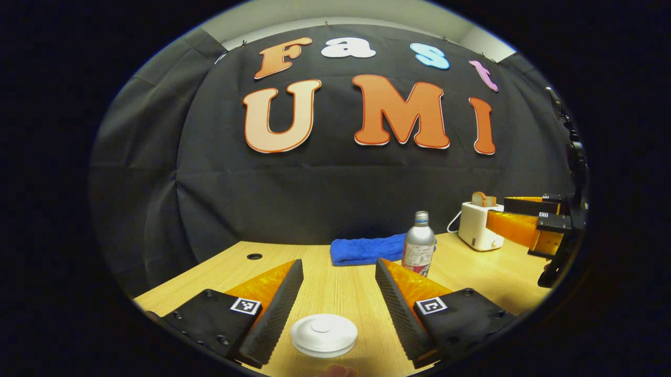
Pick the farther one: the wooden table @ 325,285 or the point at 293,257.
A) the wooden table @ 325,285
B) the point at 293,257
B
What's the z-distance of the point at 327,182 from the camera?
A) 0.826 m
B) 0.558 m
B
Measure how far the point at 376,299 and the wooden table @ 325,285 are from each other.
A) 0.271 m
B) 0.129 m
B
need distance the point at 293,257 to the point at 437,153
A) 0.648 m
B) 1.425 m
A
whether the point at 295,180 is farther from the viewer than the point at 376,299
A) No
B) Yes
B
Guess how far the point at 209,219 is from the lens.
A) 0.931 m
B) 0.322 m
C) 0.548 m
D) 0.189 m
C
